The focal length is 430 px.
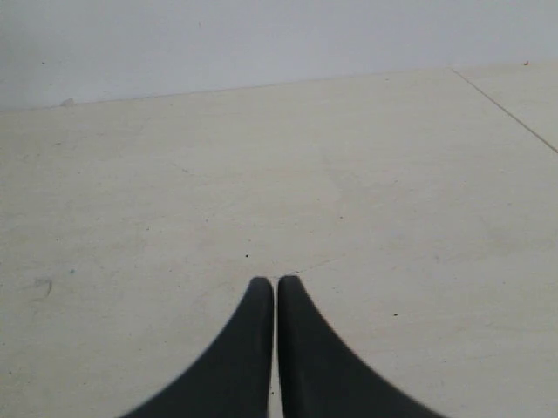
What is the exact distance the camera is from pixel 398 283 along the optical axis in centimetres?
34.0

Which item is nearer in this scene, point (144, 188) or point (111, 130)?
point (144, 188)

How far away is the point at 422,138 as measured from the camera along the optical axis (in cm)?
51.8

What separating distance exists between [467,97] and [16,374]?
0.599 meters

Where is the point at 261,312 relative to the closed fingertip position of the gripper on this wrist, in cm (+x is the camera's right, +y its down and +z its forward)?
(-0.3, -0.5, -2.6)

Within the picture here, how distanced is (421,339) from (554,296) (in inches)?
4.42

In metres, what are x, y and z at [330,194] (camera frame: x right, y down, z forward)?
(0.054, 0.004, 0.437)

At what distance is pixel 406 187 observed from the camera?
17.36 inches

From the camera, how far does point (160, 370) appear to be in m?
0.289

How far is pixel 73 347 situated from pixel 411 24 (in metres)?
0.601

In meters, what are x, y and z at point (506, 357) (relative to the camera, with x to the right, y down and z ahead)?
(0.151, 0.110, 0.286)

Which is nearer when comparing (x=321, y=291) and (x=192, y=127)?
(x=321, y=291)

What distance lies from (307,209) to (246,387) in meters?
0.354

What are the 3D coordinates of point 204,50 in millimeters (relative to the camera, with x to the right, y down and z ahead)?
(-106, -204, 625)

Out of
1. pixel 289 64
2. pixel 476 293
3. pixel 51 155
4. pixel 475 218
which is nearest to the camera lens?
pixel 476 293

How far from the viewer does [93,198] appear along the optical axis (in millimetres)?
451

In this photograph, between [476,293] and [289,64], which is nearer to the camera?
[476,293]

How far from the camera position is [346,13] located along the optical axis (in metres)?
0.621

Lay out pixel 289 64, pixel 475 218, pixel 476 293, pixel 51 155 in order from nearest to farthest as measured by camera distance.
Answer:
pixel 476 293
pixel 475 218
pixel 51 155
pixel 289 64

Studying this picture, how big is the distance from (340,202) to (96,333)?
242mm

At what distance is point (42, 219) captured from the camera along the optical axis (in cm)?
42.6

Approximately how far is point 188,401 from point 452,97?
625 mm

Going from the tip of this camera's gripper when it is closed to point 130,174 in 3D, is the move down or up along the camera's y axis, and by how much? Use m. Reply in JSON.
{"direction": "up", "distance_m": 0.050}

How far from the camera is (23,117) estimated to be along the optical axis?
2.023 feet

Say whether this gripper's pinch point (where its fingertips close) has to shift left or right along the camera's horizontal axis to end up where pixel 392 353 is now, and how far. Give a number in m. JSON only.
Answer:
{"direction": "right", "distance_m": 0.078}

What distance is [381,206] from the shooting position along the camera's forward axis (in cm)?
41.8

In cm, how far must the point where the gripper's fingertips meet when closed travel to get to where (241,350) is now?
4.2
